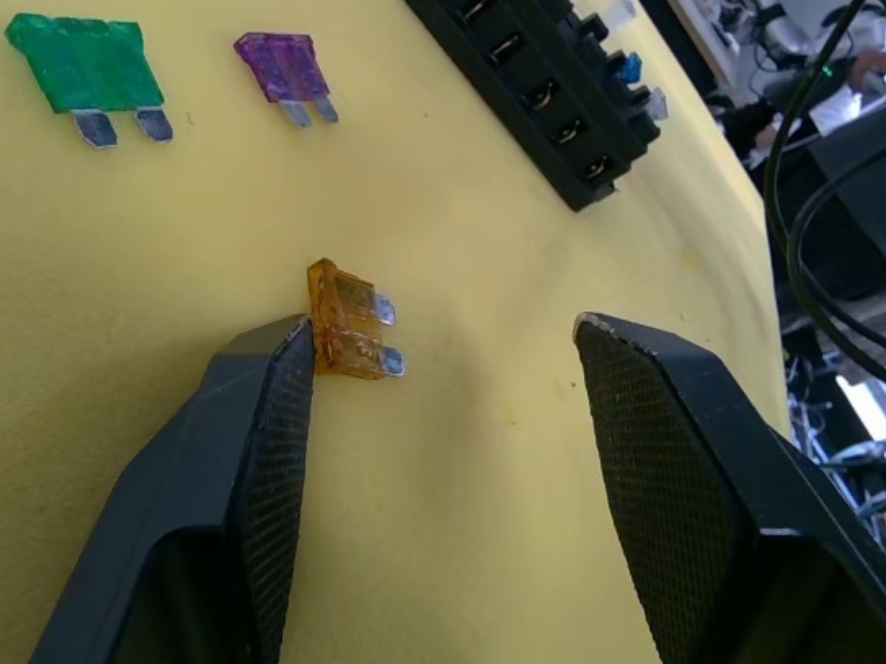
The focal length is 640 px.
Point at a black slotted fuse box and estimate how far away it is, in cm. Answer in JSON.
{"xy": [522, 53], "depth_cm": 19.9}
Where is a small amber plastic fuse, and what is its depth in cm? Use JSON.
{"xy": [346, 325], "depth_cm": 10.4}
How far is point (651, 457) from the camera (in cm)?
7.2
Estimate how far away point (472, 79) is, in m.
0.202
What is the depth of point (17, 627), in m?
0.062
